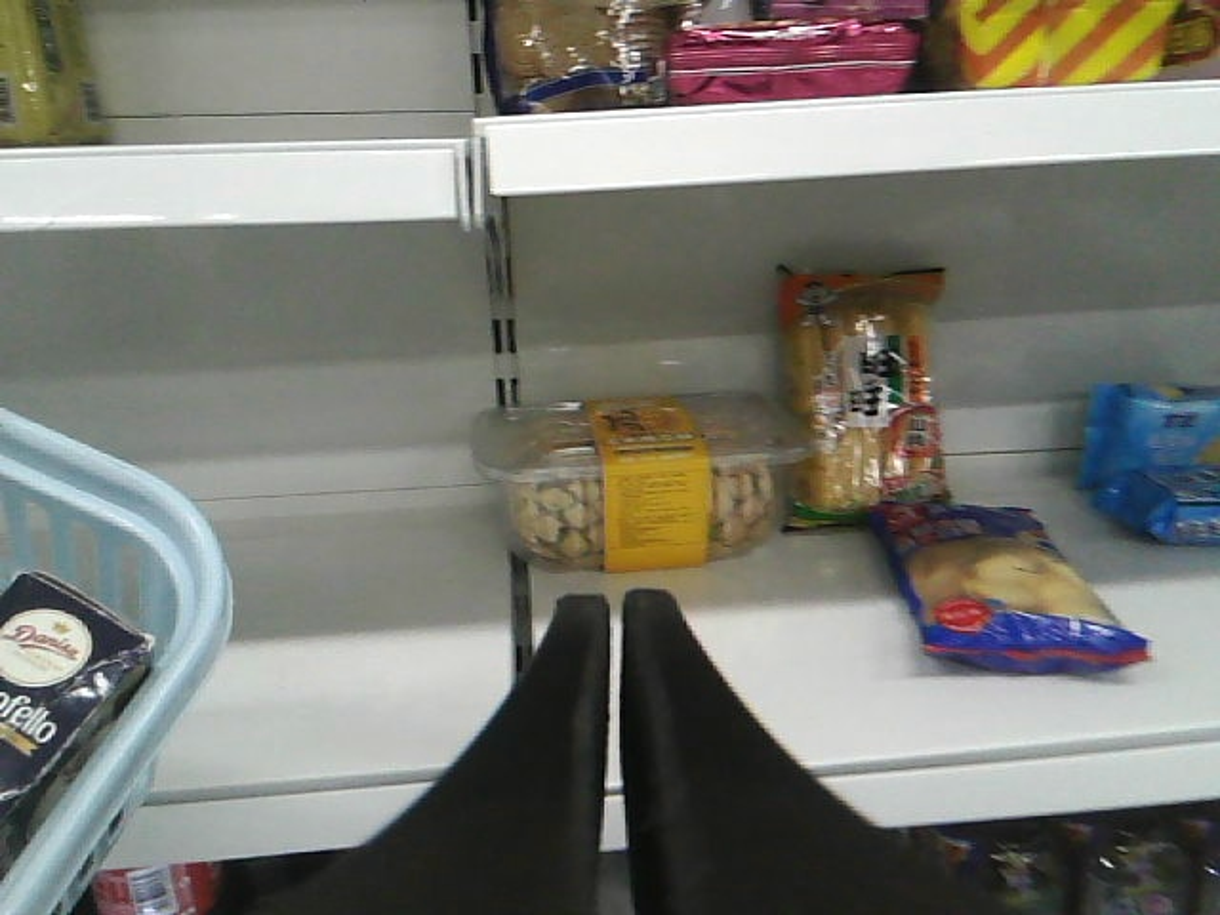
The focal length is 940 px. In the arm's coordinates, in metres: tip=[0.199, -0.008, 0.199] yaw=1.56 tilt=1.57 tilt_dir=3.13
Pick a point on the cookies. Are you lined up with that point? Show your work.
Cookies: pixel (56, 691)
Where the gripper would land if lowered vertically: below the image
Gap right in the image ≈ -0.145 m
Gap up in the image ≈ 0.108 m
Image right, in the arm's axes = (cos(yaw), sin(yaw)) = (cos(1.56), sin(1.56)) = (0.011, 1.000)
Image up, in the arm's axes = (-sin(yaw), cos(yaw)) = (-1.000, 0.011)
Move = gap right × image right + gap up × image up = -0.145 × (0.011, 1.000) + 0.108 × (-1.000, 0.011) = (-0.110, -0.144) m
Goal = tip + move = (0.199, -0.008) + (-0.110, -0.144) = (0.089, -0.152) m
Distance to move = √((-0.110)² + (-0.144)²) = 0.181 m
Lined up (within 0.02 m)? 0.181 ≥ 0.02, so no
